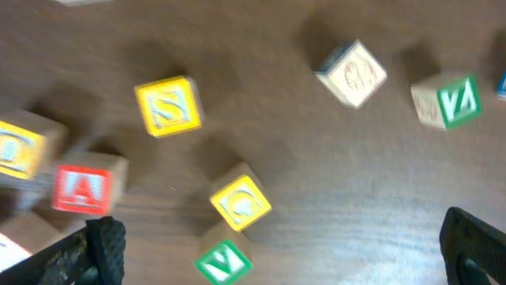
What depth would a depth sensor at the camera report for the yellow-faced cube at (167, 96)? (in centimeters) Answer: 18.4
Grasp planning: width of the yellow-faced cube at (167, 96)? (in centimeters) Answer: 3.4
